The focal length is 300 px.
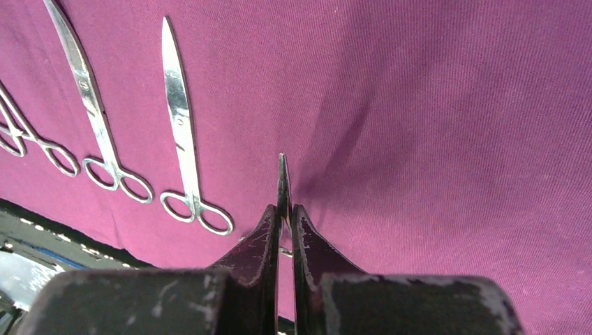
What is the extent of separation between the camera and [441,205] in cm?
13.0

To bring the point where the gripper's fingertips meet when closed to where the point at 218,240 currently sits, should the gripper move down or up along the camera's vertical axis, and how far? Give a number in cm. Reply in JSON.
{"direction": "down", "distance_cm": 2.9}

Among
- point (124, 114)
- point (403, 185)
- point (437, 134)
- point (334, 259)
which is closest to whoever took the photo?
point (334, 259)

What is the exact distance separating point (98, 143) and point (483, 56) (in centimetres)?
19.7

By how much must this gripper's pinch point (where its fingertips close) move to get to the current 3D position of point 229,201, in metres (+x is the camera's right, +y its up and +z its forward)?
(-0.035, 0.002, 0.028)

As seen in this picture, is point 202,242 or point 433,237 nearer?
point 433,237

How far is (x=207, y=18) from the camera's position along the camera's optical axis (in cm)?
10.8

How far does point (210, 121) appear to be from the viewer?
0.462 ft

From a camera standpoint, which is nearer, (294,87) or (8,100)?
(294,87)

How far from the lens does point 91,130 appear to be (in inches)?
6.90

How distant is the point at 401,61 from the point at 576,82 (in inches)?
1.92

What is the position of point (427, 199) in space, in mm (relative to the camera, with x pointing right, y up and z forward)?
(57, -13, 130)

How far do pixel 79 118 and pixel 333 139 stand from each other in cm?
14.8

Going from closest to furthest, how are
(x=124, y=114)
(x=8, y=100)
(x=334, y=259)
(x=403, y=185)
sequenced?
1. (x=334, y=259)
2. (x=403, y=185)
3. (x=124, y=114)
4. (x=8, y=100)

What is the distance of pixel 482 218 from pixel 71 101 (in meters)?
0.21

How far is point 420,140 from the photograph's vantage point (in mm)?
113

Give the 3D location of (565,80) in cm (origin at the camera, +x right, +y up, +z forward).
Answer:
(7.7, 2.6, 8.6)

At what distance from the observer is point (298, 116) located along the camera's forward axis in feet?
0.40

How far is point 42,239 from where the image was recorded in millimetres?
342

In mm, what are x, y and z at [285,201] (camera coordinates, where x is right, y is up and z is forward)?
(-5, -15, 140)

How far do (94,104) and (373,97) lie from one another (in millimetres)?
141

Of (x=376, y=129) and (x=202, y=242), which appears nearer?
(x=376, y=129)

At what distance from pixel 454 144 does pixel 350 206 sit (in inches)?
2.23

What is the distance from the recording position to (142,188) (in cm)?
20.0

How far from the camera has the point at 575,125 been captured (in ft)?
0.30

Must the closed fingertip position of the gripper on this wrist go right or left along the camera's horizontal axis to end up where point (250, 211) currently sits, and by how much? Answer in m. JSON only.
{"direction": "left", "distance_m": 0.023}

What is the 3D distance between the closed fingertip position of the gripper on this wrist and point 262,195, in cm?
2.2
